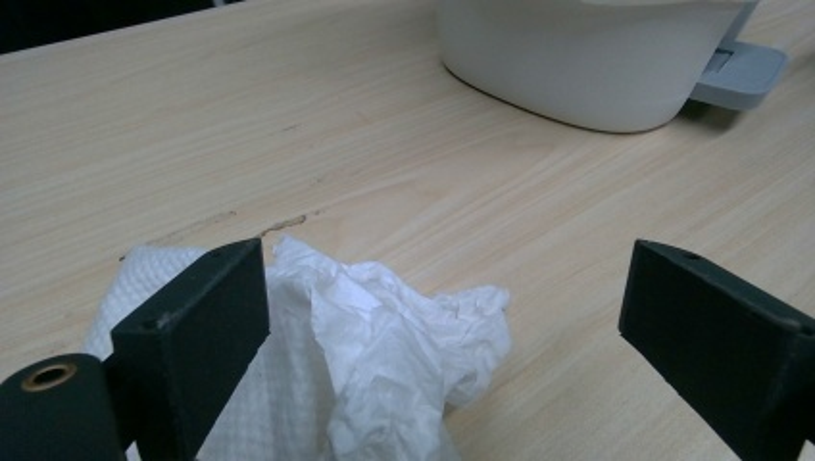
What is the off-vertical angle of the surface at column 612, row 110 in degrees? 3
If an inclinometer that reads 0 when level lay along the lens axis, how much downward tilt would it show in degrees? 47
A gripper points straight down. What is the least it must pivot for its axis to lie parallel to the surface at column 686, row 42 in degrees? 4
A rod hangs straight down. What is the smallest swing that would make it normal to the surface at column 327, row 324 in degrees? 41
